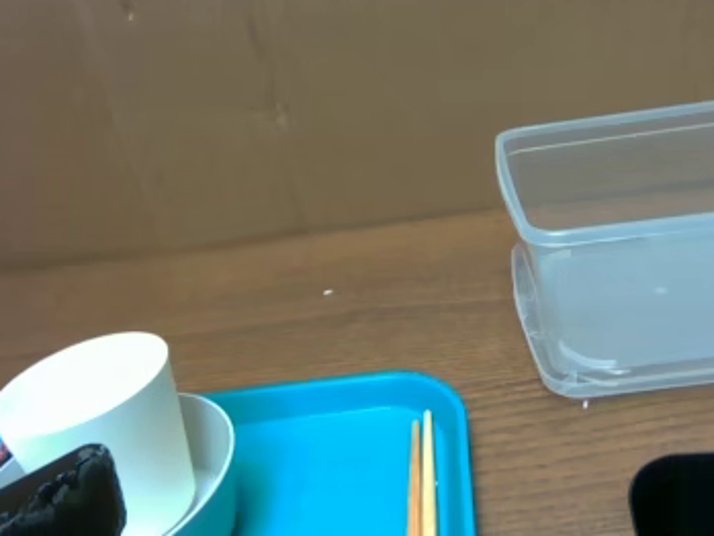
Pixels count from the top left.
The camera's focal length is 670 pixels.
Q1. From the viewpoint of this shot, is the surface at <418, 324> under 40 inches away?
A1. yep

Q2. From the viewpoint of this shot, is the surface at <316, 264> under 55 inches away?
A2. yep

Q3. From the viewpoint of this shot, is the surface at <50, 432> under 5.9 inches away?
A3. nope

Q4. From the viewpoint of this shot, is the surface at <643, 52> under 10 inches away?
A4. nope

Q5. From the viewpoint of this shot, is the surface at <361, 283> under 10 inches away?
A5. nope

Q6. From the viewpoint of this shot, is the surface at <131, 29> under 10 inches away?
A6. nope

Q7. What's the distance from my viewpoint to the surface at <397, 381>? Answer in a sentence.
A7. That's 15.5 inches.

